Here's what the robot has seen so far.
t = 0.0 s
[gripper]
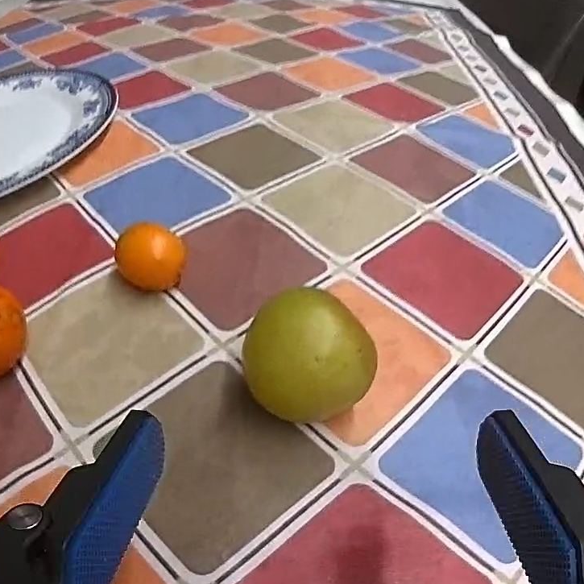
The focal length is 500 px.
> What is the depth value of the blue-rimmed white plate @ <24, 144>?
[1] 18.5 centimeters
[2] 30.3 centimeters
2
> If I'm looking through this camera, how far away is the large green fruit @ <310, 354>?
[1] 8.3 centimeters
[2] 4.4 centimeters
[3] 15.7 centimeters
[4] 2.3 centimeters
3
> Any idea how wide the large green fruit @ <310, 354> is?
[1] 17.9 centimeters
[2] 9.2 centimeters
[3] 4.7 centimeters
3
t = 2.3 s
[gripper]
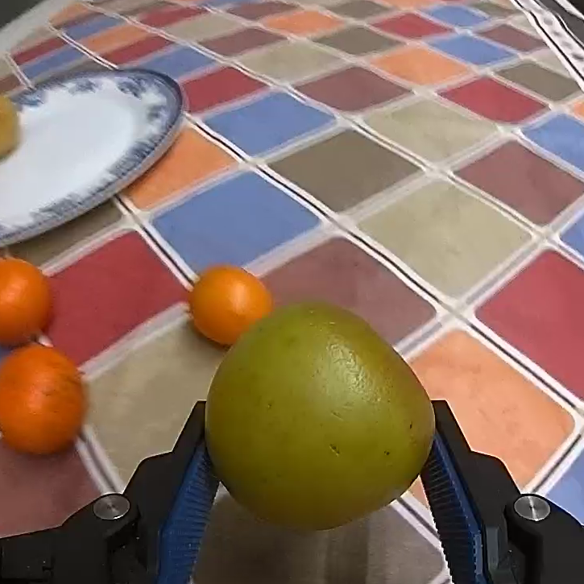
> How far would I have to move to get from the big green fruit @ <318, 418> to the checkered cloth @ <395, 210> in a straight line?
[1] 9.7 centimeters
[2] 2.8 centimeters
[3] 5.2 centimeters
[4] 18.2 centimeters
4
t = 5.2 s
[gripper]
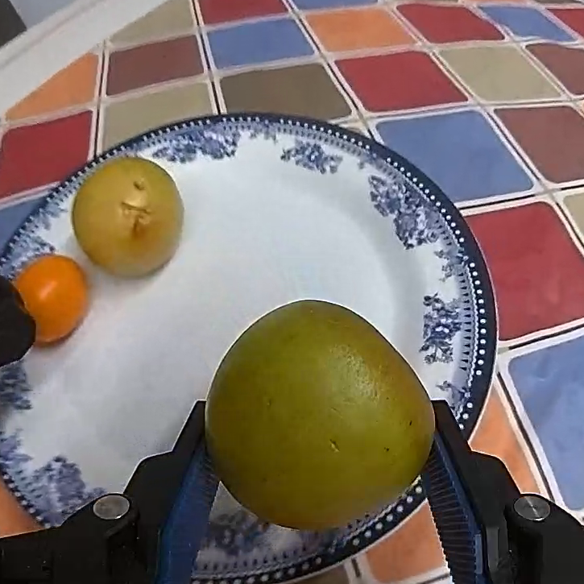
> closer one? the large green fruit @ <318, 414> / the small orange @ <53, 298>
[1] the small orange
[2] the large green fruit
2
